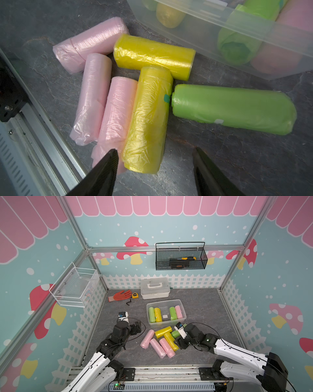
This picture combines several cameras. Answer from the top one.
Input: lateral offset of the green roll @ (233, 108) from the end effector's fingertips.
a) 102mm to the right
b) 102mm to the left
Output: a)
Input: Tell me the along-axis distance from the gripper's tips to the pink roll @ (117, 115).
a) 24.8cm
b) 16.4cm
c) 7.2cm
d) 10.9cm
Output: c)
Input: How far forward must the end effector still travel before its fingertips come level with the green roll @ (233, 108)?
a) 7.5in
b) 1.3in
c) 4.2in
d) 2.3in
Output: d)
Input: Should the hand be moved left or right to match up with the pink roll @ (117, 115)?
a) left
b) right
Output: a)
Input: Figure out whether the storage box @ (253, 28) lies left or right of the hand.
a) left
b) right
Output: b)
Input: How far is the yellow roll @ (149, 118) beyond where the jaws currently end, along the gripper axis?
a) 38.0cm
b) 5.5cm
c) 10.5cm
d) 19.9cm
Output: b)
